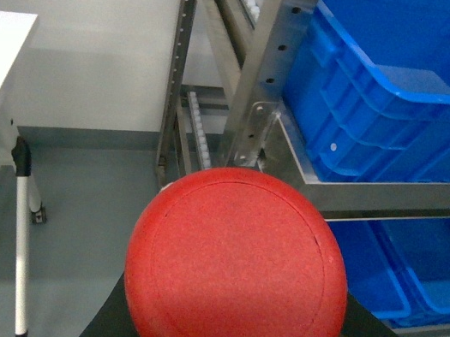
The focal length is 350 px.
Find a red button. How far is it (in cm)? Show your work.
Pixel: (236, 263)
Opposite edges: (127, 258), (341, 258)
Apparent span = 341 - 127 = 214 px
Actual span ~ 4.0 cm
Distance from the camera = focal length * actual span / apparent span = 350 * 4.0 / 214 = 6.5 cm
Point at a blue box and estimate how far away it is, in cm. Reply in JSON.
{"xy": [367, 90], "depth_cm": 37.8}
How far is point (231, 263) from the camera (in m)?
0.06
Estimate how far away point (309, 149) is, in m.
0.48
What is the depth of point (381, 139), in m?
0.40
